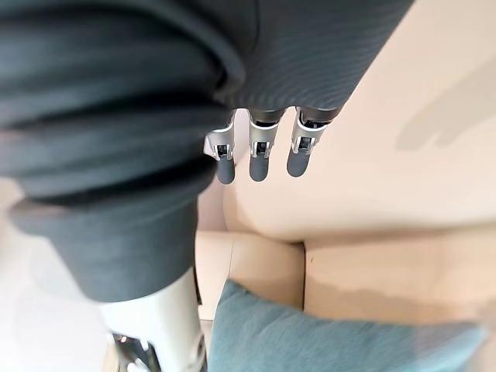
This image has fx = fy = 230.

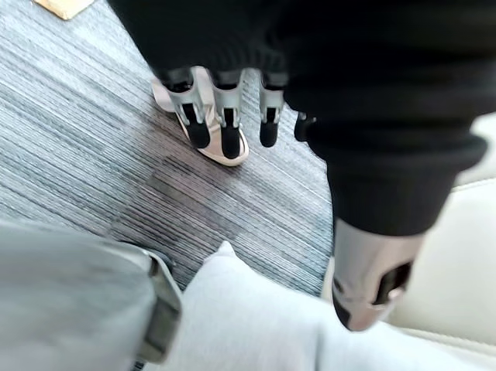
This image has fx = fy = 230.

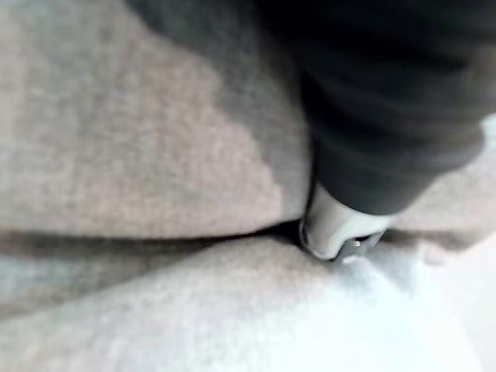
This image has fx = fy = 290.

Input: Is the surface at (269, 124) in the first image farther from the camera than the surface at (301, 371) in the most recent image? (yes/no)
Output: yes
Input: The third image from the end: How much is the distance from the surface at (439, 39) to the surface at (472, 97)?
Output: 42 mm
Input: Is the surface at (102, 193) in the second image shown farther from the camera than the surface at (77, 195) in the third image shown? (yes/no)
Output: yes
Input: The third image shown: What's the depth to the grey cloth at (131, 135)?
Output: 70 mm
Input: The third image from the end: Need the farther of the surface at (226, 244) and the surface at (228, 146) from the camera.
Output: the surface at (226, 244)
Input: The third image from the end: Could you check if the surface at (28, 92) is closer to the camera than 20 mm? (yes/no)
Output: no
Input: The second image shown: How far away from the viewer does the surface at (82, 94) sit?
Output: 475 mm
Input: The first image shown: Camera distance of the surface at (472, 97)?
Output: 145 mm
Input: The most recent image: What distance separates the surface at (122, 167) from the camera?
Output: 73 mm
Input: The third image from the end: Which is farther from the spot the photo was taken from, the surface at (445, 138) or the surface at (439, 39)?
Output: the surface at (445, 138)
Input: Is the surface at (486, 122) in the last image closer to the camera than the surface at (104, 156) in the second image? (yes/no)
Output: yes
